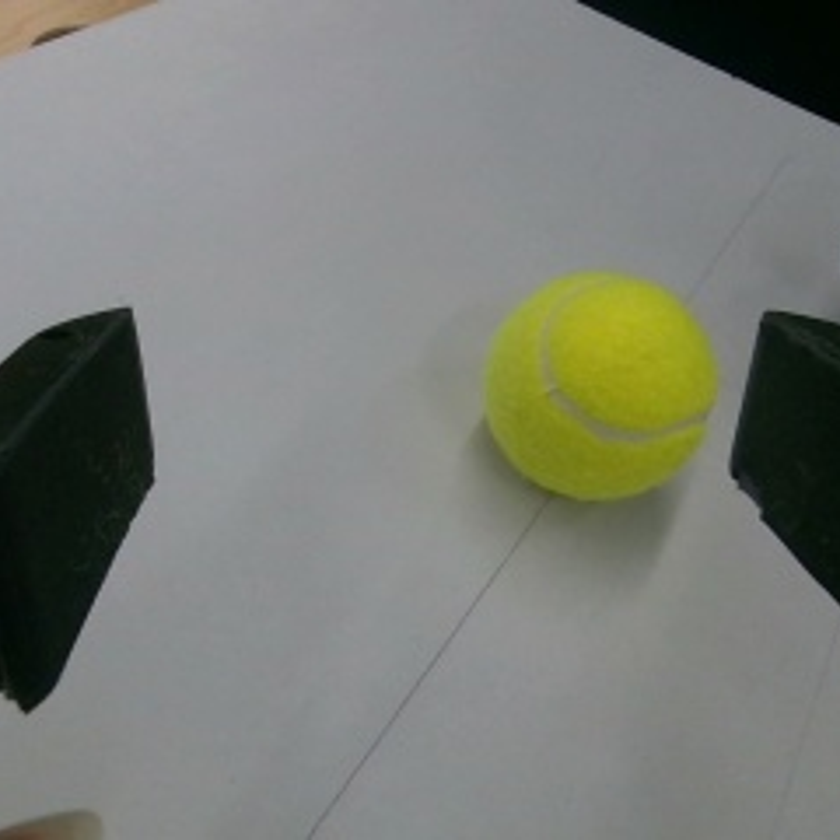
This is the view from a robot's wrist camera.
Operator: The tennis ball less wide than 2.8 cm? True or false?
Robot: False
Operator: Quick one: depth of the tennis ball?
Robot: Approximately 19.7 cm
